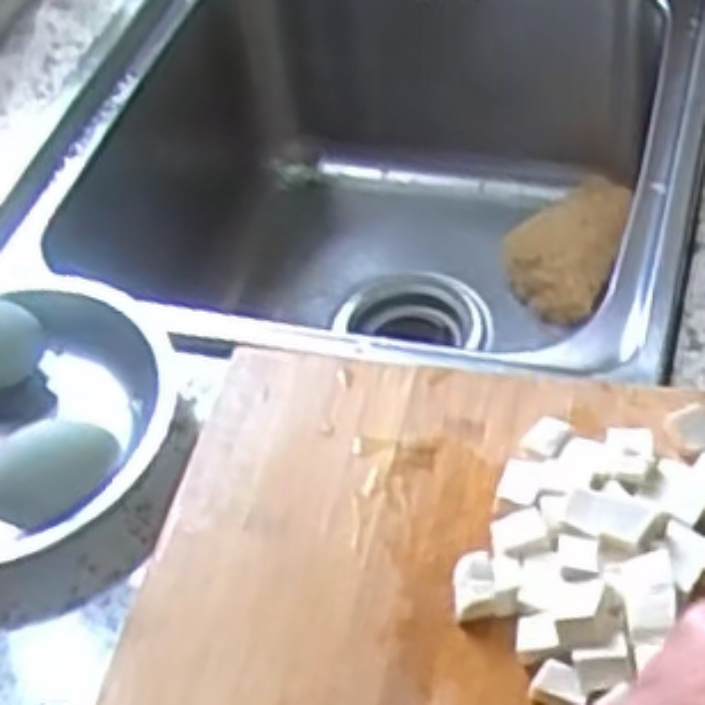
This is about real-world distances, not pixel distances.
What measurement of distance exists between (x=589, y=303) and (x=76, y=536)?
44.3 centimetres

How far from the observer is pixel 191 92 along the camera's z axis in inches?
39.62

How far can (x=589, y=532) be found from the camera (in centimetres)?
53.9

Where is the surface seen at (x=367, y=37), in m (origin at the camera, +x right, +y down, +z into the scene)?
(0.011, -0.235, 0.984)

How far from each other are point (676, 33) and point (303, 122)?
31.8 centimetres

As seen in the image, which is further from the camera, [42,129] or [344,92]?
[344,92]

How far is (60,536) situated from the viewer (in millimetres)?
609

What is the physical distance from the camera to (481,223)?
102.1 cm

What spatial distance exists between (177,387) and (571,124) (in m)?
0.439

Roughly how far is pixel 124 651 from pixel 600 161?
1.910 ft

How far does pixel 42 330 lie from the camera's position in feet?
2.199

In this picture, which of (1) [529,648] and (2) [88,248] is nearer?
(1) [529,648]

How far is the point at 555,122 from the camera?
987 mm

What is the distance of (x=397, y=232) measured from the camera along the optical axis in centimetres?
103.6

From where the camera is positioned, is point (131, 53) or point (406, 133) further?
point (406, 133)

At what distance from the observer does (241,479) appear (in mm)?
602

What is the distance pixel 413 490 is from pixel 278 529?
2.36 inches

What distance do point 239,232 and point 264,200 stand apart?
32mm

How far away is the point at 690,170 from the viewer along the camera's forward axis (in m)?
0.735

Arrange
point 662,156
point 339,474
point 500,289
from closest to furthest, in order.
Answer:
point 339,474
point 662,156
point 500,289

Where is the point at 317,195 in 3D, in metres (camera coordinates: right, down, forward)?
(-0.028, -0.125, 1.060)

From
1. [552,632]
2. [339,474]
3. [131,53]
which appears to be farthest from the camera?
[131,53]

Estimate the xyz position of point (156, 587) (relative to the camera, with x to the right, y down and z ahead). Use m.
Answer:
(-0.081, 0.097, 0.572)
